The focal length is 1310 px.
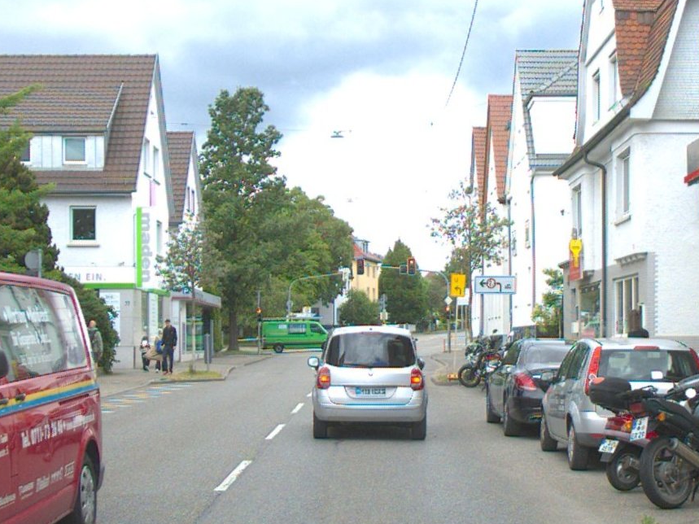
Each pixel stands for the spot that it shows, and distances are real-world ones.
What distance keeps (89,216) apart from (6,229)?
457 inches

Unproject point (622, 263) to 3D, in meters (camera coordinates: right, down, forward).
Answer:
(6.99, 0.04, 33.43)

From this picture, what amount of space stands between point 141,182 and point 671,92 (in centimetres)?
2868

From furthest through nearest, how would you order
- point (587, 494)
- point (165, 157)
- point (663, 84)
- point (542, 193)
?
point (165, 157)
point (542, 193)
point (663, 84)
point (587, 494)

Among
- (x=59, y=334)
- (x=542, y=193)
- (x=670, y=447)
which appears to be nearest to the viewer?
(x=59, y=334)

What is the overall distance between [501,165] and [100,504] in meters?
54.7

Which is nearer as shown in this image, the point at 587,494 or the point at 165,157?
the point at 587,494

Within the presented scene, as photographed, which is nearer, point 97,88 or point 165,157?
point 97,88

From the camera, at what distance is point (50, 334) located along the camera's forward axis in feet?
30.1

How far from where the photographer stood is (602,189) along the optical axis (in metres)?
37.1

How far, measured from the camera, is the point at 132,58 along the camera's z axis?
5763cm

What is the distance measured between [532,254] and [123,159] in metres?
16.8

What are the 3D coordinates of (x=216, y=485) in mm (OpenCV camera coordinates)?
(-1346, 2156, 13265)

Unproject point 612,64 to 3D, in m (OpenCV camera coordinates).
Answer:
(7.11, -5.08, 35.57)

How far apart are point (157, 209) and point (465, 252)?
21937 millimetres

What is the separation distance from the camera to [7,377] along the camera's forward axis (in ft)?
23.9

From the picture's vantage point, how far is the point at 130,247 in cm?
5252

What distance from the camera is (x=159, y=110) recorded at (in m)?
59.1

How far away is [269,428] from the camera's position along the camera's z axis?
21.2 m

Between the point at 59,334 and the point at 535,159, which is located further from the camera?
the point at 535,159

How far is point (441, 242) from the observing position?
40.9m

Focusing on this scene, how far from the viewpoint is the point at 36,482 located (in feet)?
26.3

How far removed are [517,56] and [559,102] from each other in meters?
5.14
